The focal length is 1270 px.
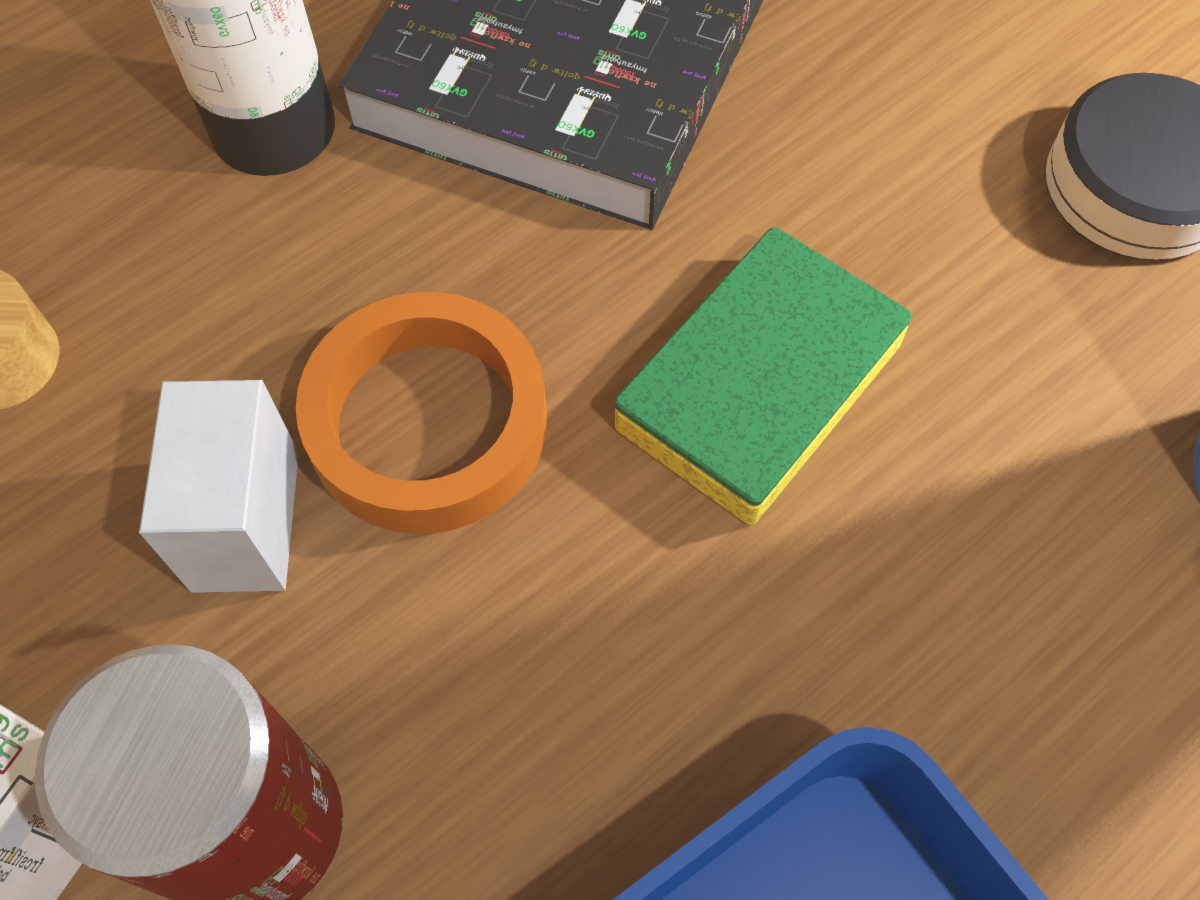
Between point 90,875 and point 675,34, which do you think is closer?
point 90,875

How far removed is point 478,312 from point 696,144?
0.148 metres

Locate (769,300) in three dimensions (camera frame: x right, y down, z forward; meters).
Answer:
(0.072, -0.063, 0.538)

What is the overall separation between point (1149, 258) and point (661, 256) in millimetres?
218

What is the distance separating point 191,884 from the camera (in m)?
0.372

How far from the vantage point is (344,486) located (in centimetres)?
50.3

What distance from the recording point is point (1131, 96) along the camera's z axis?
57.3 centimetres

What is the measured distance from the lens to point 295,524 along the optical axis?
0.522 meters

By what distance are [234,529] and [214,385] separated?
0.060 m

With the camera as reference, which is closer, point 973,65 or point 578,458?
point 578,458

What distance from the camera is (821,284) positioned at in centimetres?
54.2

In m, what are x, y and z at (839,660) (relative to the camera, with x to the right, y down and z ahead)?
(0.093, 0.082, 0.496)

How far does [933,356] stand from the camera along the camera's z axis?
0.555 meters

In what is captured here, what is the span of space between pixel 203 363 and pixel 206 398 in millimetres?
87

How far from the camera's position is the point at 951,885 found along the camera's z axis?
45.6 centimetres

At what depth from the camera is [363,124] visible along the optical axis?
609 mm

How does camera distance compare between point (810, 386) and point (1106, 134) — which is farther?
point (1106, 134)
